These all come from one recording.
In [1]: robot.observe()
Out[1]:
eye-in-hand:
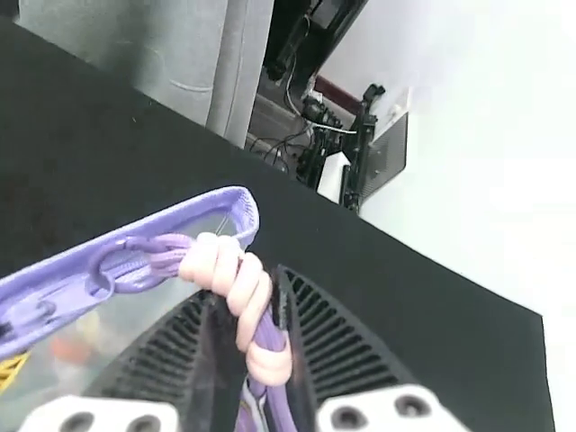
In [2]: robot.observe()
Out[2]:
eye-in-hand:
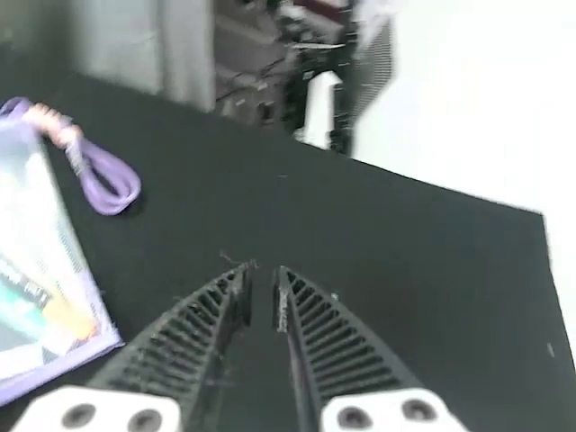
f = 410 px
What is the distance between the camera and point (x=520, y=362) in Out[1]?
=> 51.0 centimetres
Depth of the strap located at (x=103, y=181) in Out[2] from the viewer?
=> 37.2 centimetres
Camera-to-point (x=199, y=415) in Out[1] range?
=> 8.5 centimetres
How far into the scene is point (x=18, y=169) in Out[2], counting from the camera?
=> 35.3 centimetres
